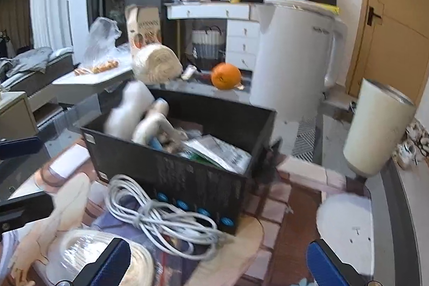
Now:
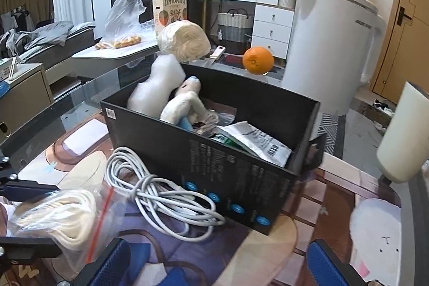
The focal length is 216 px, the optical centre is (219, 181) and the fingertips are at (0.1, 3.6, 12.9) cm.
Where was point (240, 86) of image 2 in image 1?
[204, 104]
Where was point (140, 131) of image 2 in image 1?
[116, 153]
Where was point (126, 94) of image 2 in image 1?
[102, 119]
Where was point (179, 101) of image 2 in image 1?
[148, 123]
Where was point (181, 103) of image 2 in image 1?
[150, 125]
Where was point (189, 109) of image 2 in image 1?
[158, 129]
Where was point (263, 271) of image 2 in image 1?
[232, 267]
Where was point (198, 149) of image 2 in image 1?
[163, 163]
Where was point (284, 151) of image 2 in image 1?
[247, 159]
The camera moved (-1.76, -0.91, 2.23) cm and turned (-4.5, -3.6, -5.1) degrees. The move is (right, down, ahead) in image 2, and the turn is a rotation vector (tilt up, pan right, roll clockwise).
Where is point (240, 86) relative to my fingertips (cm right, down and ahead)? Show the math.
In image 1: (204, 104)
Lens distortion: too large to triangulate
Depth ≈ 21.8 cm
Right of the camera ≈ 2.4 cm
Down from the camera ≈ -10.3 cm
Offset = (right, down, depth) - fingertips = (2.4, -10.3, 21.8) - (0.1, 3.6, 12.9) = (2.3, -13.9, 8.9) cm
Between the fingers? no
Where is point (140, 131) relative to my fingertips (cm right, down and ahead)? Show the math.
In image 1: (116, 153)
Lens distortion: too large to triangulate
Depth ≈ 16.3 cm
Right of the camera ≈ -6.4 cm
Down from the camera ≈ -4.0 cm
Offset = (right, down, depth) - fingertips = (-6.4, -4.0, 16.3) - (0.1, 3.6, 12.9) = (-6.5, -7.6, 3.4) cm
Between the fingers? no
